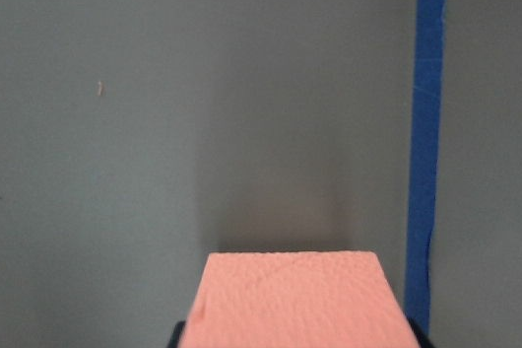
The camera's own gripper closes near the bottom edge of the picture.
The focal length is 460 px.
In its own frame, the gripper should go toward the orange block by 0.1 in to the left and 0.8 in up.
